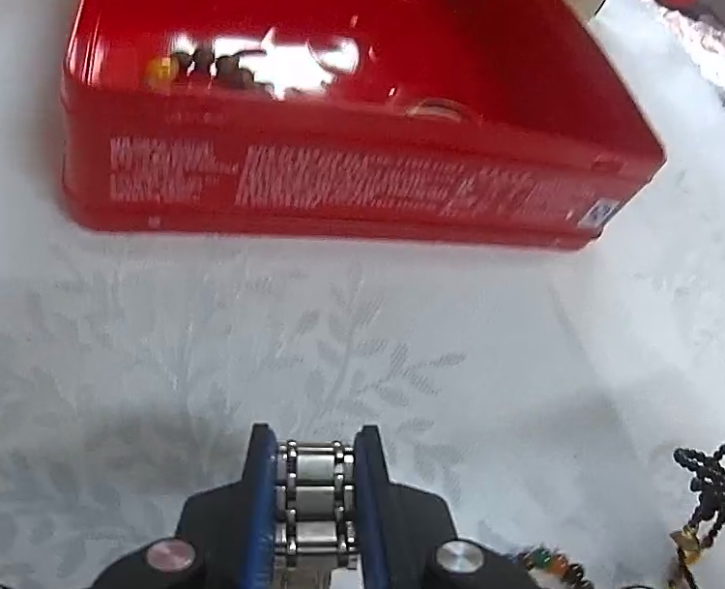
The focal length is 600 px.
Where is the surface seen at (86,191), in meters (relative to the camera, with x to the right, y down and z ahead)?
(-0.093, -0.035, 0.183)

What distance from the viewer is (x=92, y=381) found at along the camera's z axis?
17.4 centimetres

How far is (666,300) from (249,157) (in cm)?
23.5

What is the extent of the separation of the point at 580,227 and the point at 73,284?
0.721 feet

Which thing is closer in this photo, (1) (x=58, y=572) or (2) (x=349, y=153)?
(1) (x=58, y=572)

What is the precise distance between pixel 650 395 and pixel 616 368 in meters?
0.023

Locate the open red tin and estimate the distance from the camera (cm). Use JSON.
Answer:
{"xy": [361, 190], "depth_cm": 21.3}

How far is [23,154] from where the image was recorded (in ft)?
0.675

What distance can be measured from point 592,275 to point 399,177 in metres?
0.128

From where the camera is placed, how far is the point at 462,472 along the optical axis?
7.98 inches

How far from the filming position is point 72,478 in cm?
15.6

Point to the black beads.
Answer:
[713,475]

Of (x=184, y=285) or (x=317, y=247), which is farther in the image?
(x=317, y=247)

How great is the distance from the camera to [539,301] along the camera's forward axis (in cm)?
26.0

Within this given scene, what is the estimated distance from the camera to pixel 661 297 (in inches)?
11.63

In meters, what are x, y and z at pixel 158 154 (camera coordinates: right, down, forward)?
(-0.064, -0.044, 0.176)

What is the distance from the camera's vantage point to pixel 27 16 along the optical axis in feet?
0.806

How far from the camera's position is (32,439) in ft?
0.514

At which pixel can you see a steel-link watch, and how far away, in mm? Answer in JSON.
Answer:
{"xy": [312, 509], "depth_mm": 111}
